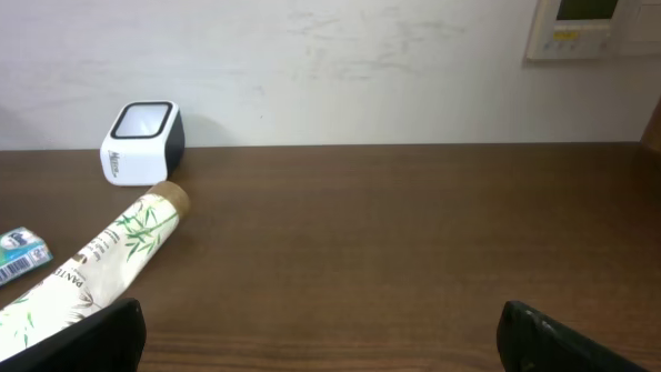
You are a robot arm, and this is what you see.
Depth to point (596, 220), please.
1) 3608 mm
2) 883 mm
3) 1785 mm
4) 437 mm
4)
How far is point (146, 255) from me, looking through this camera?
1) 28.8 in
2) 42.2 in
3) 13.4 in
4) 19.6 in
3)
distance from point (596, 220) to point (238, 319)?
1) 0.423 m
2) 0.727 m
1)
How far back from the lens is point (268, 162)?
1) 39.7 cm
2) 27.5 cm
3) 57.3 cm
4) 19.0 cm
3)
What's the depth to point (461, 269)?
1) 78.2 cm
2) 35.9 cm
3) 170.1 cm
2)
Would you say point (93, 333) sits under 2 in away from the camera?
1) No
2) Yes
1)
